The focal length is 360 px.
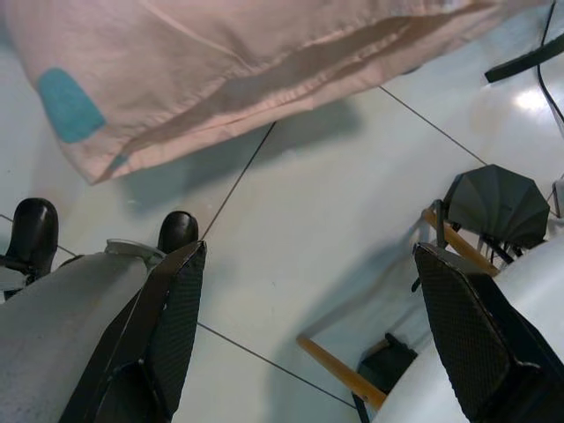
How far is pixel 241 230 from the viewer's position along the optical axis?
0.709m

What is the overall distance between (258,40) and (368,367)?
81.5 centimetres

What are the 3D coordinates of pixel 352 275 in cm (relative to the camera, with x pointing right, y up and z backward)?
(15.4, -14.9, -78.1)

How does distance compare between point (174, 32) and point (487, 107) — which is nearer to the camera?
point (174, 32)

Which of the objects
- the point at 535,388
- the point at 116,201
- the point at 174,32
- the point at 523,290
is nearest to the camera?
the point at 535,388

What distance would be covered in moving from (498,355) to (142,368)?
7.0 centimetres

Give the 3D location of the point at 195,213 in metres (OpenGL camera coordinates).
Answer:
(-0.165, -0.012, -0.682)

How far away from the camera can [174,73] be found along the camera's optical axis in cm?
21.4

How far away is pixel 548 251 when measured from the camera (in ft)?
1.282

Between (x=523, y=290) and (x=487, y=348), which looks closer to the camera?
(x=487, y=348)

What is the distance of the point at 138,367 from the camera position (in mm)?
66

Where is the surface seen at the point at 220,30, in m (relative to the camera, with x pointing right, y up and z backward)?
(-0.035, 0.102, -0.205)

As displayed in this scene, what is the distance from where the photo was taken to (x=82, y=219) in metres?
0.643

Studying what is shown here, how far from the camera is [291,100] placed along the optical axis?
13.05 inches

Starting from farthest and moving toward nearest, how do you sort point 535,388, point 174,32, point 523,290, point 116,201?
point 116,201 > point 523,290 > point 174,32 > point 535,388

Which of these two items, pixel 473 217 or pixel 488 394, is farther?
pixel 473 217

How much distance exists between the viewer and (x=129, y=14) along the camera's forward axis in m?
0.186

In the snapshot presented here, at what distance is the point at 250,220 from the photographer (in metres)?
0.711

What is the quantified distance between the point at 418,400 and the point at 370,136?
54.0cm

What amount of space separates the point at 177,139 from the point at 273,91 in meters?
0.093

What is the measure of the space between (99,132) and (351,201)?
596mm

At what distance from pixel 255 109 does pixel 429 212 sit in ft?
1.990

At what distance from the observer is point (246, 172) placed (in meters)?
0.697
